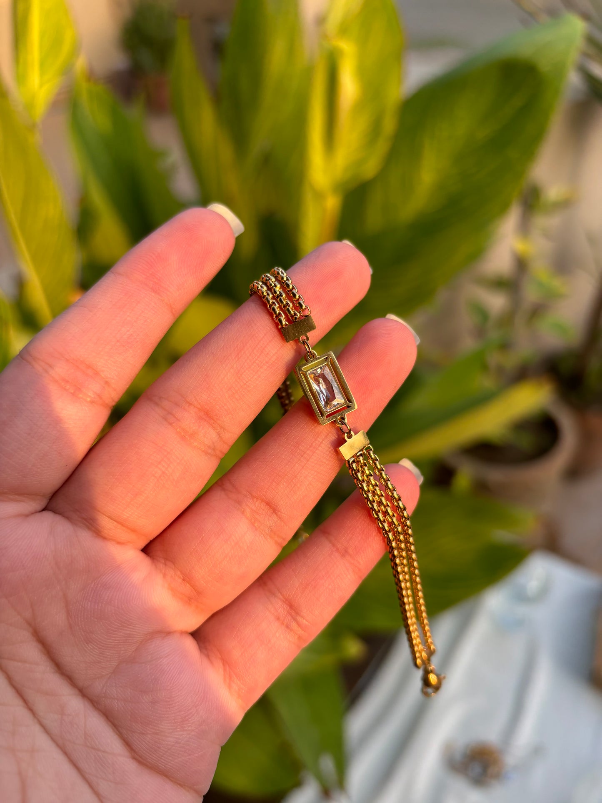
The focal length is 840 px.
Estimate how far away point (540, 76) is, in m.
0.183
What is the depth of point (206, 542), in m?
0.166
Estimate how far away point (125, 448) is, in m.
0.162
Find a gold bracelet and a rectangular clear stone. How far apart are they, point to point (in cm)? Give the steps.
Gold bracelet: at (355, 457), depth ≈ 17.1 cm
Rectangular clear stone: at (325, 387), depth ≈ 16.4 cm
Offset in the image plane ≈ 1.5 cm
Depth offset = 17.1 - 16.4 = 0.7 cm
Distance = √(offset in the image plane² + depth offset²) = √(1.5² + 0.7²) = 1.7 cm
